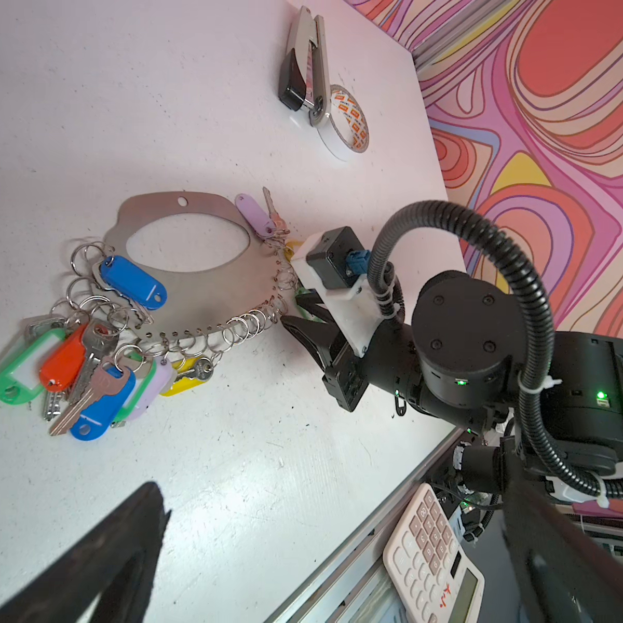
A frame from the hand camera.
Using top-left origin pixel coordinates, which of the small silver key at [104, 383] or the blue tag at [125, 278] has the maximum vertical coordinate? Answer in JSON.
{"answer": "the small silver key"}
If the camera pans left, will the small silver key at [104, 383] drift toward the middle of the frame? Answer in JSON.
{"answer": "yes"}
